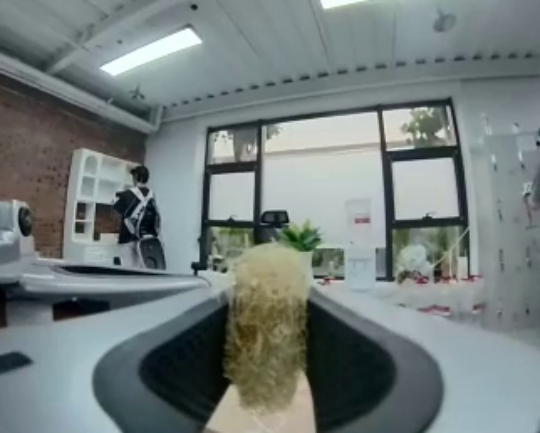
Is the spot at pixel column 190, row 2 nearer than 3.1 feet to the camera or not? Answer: No
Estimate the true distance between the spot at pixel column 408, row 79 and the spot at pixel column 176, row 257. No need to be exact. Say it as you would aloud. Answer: Thirteen feet
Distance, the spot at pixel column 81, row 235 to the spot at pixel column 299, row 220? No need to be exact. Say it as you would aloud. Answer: Nine feet
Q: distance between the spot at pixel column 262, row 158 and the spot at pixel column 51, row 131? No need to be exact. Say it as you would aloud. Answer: Nine feet
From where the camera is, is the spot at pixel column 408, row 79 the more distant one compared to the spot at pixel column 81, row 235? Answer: No
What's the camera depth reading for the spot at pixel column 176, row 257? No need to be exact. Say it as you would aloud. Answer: Twelve feet
